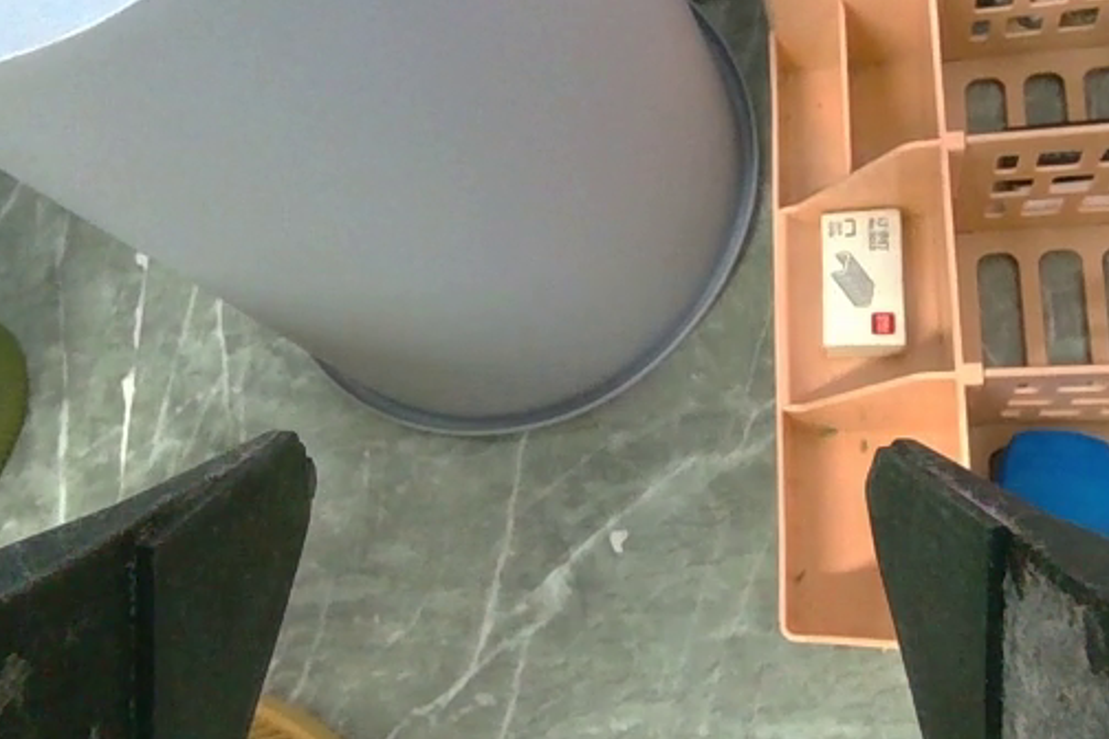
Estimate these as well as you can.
**Question:** Whats the length of the small white box near (863,234)
**Answer:** 5.6 cm

**Question:** To pick up the small white box near (863,234), how wide is it across?
**Answer:** 2.8 cm

**Question:** How much distance separates the camera from the small white box near (863,234)?
**Answer:** 36.5 cm

**Question:** How far is the smooth grey cylinder near (313,36) from me, looking through this camera?
**Answer:** 20.4 cm

